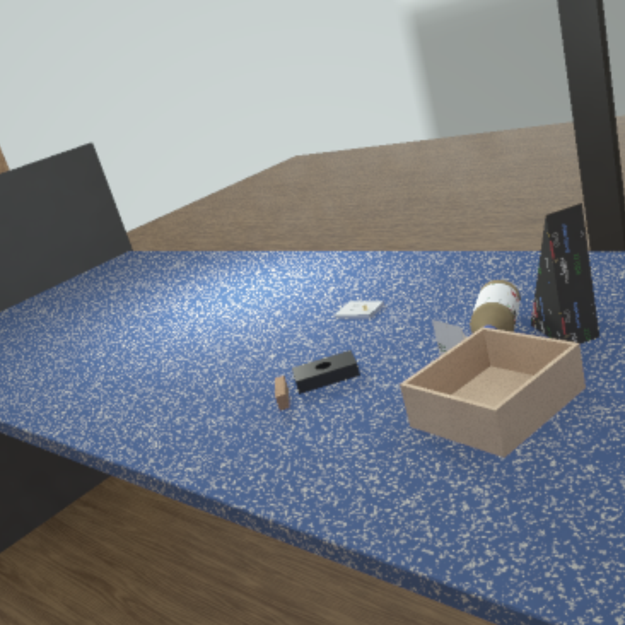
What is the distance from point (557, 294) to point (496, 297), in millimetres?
111
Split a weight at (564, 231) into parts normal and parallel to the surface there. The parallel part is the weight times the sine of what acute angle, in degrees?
90
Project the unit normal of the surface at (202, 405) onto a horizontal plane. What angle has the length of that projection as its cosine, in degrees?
90
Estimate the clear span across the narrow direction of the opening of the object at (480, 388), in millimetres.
135
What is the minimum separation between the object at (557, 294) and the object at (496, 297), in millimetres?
21
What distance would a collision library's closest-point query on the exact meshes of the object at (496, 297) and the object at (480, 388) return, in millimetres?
24
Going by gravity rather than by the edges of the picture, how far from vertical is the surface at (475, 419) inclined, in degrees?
0
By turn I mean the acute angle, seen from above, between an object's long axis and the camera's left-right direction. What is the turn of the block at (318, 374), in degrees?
8
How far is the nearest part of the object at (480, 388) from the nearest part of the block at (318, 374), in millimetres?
170
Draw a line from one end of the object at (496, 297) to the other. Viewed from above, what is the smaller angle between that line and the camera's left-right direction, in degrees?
70
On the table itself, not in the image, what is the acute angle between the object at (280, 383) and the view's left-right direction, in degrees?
86
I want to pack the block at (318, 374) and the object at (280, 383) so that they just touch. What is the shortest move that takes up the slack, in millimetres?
14
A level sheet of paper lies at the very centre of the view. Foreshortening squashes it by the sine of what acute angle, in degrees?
20
